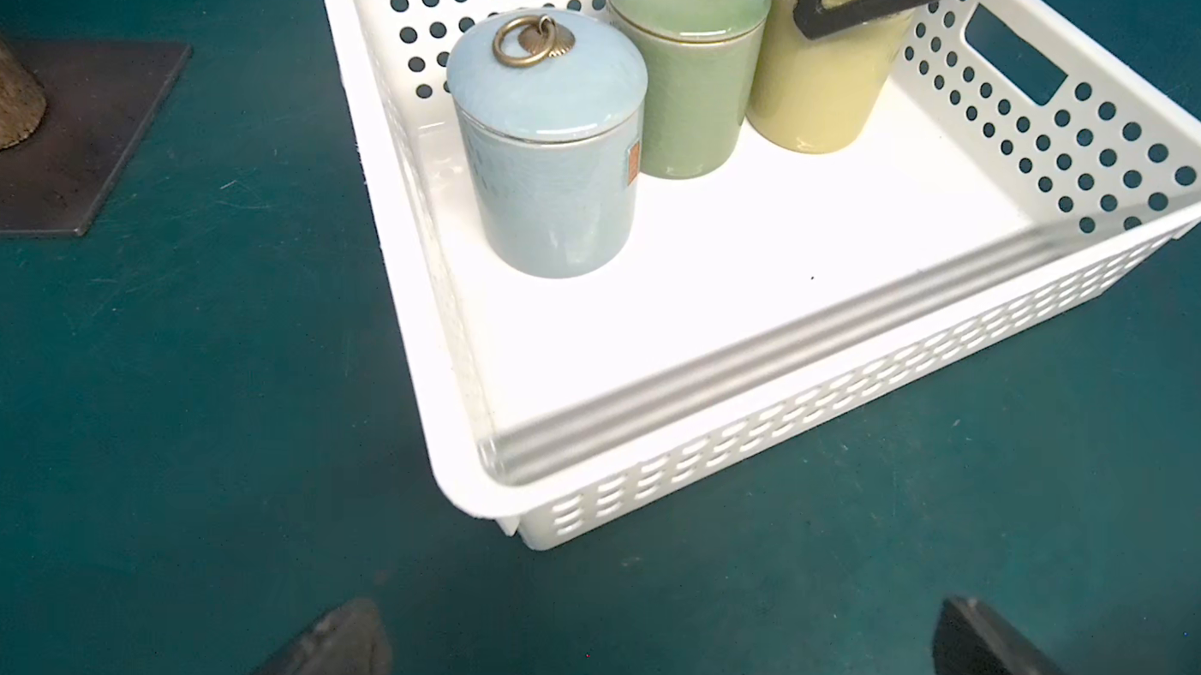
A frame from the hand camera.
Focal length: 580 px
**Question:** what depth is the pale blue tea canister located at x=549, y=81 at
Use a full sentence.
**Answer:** The range from the camera to the pale blue tea canister located at x=549, y=81 is 21.2 cm.

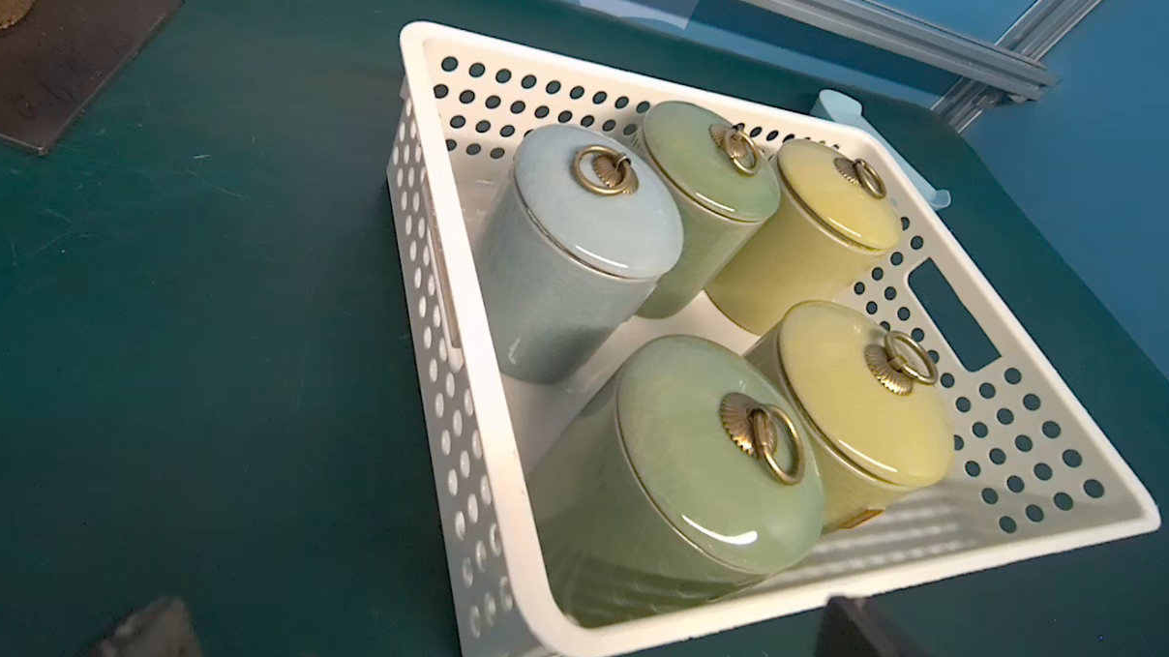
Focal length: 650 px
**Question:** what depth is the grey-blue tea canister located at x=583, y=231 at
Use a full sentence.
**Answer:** The range from the camera to the grey-blue tea canister located at x=583, y=231 is 24.3 cm.

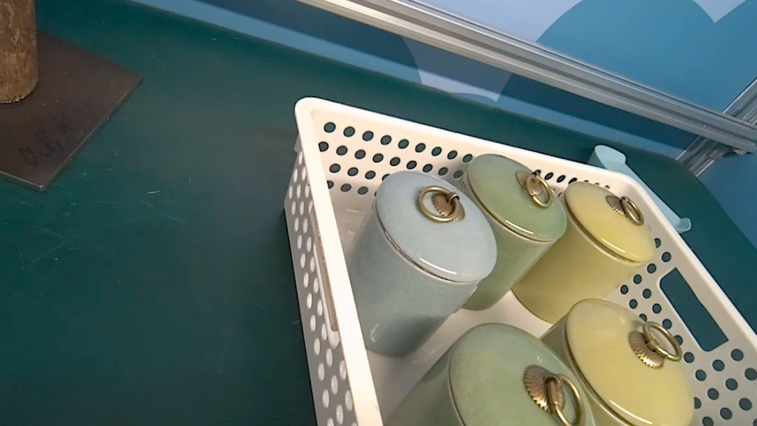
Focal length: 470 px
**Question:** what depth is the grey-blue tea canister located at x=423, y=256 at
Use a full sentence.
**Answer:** The range from the camera to the grey-blue tea canister located at x=423, y=256 is 24.5 cm.

